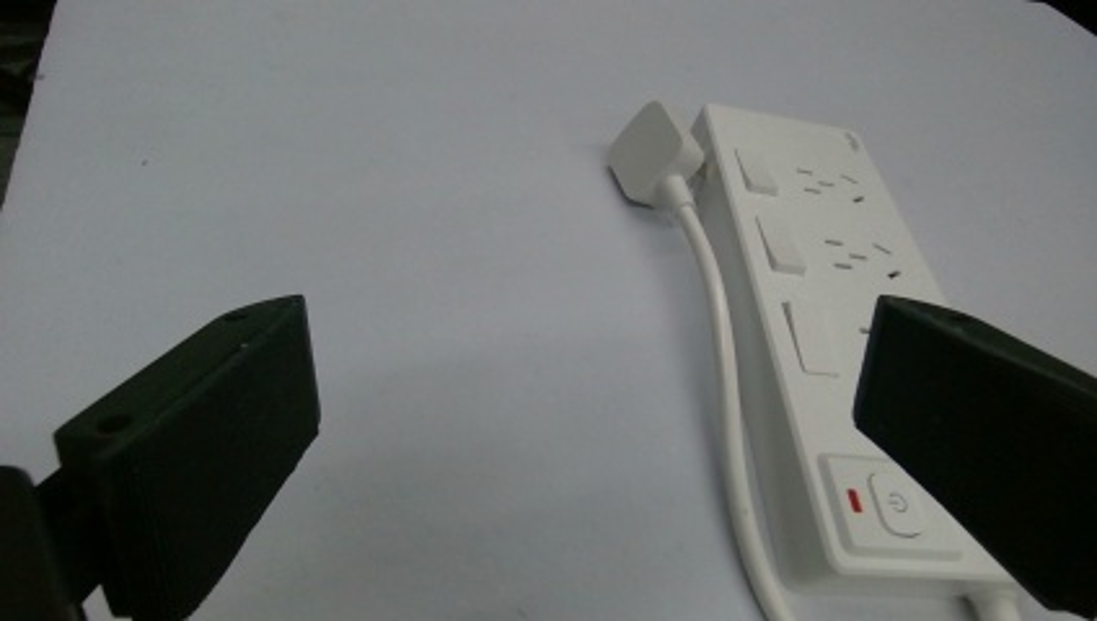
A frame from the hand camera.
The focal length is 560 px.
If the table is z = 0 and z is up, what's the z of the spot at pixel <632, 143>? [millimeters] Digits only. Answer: 18
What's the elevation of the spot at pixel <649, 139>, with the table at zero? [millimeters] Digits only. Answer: 25
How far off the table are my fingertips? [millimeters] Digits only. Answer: 77
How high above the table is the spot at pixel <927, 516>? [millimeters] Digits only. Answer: 27
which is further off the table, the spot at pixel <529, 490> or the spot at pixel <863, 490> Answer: spot at pixel <863, 490>
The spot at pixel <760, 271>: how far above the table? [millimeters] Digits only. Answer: 24
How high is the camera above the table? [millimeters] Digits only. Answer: 170
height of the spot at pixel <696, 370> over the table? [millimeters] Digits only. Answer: 0
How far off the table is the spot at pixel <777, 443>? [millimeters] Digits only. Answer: 15
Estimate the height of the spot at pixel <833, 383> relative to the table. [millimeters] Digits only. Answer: 24
